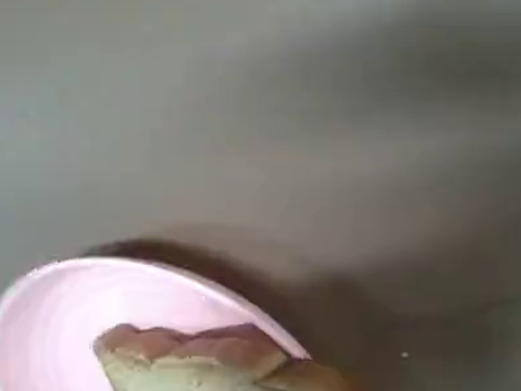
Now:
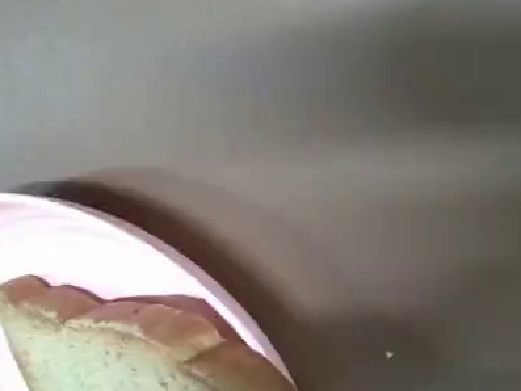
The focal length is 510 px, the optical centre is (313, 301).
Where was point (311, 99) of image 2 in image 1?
[318, 158]
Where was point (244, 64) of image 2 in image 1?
[263, 138]
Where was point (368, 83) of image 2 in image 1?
[360, 142]
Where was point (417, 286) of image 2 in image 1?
[420, 292]
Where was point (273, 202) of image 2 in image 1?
[296, 239]
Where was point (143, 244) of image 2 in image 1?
[200, 286]
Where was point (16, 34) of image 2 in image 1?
[80, 134]
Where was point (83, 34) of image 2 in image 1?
[134, 129]
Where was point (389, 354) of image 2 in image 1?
[404, 349]
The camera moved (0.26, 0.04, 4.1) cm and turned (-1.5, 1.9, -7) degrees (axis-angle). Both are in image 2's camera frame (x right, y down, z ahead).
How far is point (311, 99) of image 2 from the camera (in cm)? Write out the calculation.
Same point in image 1: (318, 158)
Lens distortion: small
With the camera's turn undone = (318, 158) rotated by (1.5, -1.9, 7) degrees = (319, 144)
Parallax in y = 144 − 99 = 45 px
Pixels from centre = 144 − 301 = -157 px
Depth = (focal length × move down − pixels from centre × move ahead) ÷ parallax = (510 × 0.04 − (-157) × 4.1) ÷ 45 = (20.4 − (-643.7)) ÷ 45 = 664.1 ÷ 45 = 14.8 cm
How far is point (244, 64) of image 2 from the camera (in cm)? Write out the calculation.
Same point in image 1: (263, 138)
Lens distortion: small
With the camera's turn undone = (263, 138) rotated by (1.5, -1.9, 7) degrees = (267, 117)
Parallax in y = 117 − 64 = 53 px
Pixels from centre = 117 − 301 = -184 px
Depth = (focal length × move down − pixels from centre × move ahead) ÷ parallax = (510 × 0.04 − (-184) × 4.1) ÷ 53 = (20.4 − (-754.4)) ÷ 53 = 774.8 ÷ 53 = 14.6 cm
